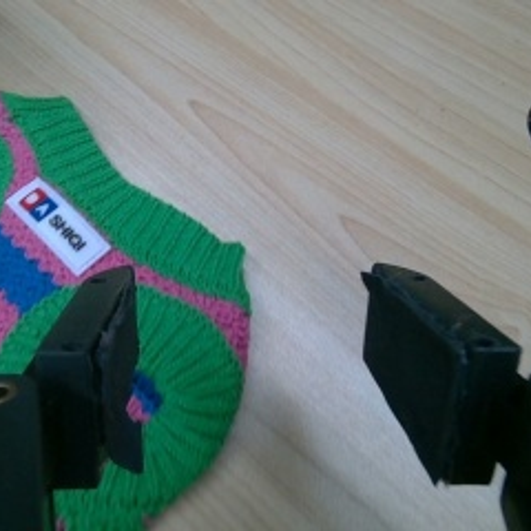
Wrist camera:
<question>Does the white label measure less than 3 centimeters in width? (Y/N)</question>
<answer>Y.</answer>
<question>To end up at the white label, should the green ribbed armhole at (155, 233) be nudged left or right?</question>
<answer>Left.</answer>
